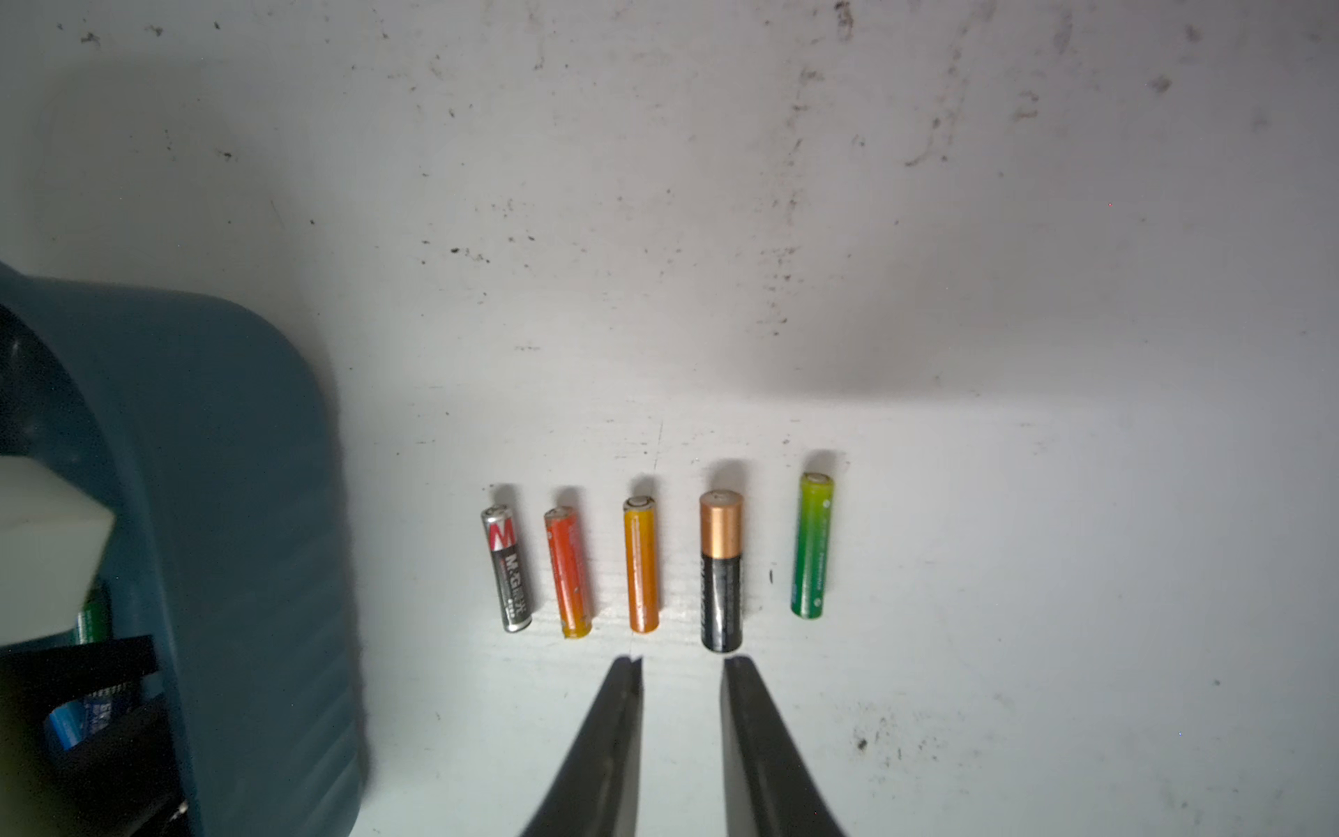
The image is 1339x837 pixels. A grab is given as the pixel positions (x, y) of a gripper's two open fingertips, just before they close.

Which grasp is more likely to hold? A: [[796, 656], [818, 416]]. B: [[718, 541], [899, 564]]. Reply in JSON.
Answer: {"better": "A", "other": "blocked"}

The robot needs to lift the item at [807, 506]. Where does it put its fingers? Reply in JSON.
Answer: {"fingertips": [[805, 656], [810, 416]]}

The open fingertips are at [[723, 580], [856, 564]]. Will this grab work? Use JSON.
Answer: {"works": false, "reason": "finger_hits_object"}

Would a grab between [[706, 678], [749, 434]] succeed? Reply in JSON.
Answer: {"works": true}

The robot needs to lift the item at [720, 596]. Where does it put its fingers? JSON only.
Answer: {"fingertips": [[671, 559], [770, 566]]}

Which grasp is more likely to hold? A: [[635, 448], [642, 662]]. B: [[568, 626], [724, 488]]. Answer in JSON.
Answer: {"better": "A", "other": "slips"}

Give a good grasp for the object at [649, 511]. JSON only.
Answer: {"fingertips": [[640, 453], [648, 659]]}

